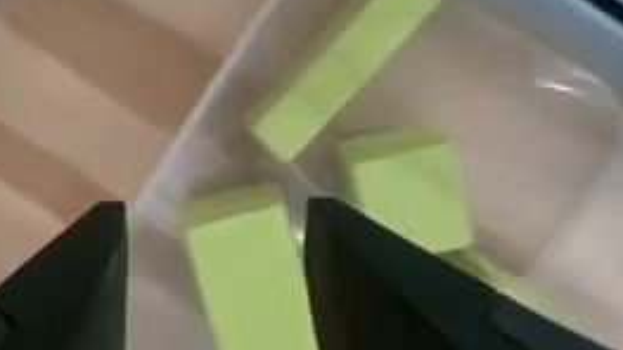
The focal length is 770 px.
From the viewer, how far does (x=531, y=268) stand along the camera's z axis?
0.905ft

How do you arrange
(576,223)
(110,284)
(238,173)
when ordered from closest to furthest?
(110,284)
(238,173)
(576,223)

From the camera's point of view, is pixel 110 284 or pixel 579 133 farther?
pixel 579 133

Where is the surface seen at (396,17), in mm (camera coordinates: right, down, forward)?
(22, -43, 214)

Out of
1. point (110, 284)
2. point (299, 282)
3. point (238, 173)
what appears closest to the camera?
point (110, 284)

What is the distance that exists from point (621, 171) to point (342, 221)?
0.195 metres

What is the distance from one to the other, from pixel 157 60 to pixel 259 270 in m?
0.074

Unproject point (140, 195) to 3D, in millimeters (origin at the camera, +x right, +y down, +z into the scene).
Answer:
(-56, 7, 248)

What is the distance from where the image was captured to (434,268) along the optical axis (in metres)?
0.087

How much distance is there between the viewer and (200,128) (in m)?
0.247

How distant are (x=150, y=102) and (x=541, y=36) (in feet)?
0.405

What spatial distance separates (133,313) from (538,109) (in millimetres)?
149

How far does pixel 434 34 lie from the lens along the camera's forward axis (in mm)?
251

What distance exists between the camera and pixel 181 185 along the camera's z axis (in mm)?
251

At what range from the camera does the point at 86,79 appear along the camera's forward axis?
238mm

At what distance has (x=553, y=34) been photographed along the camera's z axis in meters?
0.251

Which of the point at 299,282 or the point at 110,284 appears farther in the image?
the point at 299,282

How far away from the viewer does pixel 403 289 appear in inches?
3.17

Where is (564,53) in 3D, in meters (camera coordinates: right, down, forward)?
(0.077, -0.039, 0.257)

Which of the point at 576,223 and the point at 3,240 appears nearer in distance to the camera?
the point at 3,240

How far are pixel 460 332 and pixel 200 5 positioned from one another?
0.606 ft

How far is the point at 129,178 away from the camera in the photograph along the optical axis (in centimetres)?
24.8
